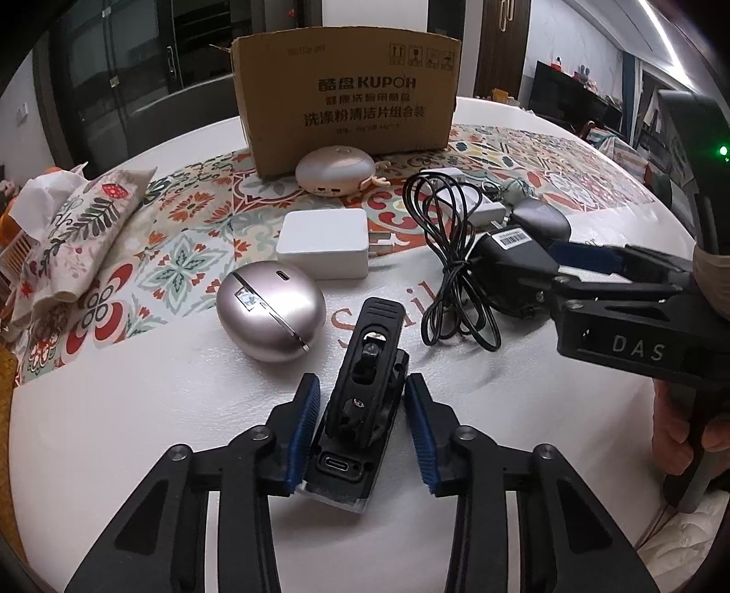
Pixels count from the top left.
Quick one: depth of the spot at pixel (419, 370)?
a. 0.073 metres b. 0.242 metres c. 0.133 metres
c
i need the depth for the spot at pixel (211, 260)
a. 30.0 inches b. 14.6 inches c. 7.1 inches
c
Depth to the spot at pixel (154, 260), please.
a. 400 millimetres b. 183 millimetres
b
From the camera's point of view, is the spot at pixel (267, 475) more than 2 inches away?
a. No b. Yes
b
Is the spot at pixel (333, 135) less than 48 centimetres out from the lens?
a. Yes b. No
a
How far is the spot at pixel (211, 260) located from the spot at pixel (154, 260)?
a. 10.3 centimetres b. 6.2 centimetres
b
